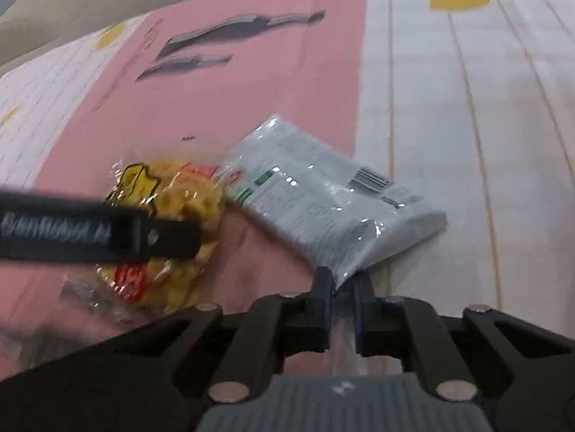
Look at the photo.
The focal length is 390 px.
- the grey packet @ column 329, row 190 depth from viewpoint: 0.165 meters
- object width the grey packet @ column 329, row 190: 0.047 meters
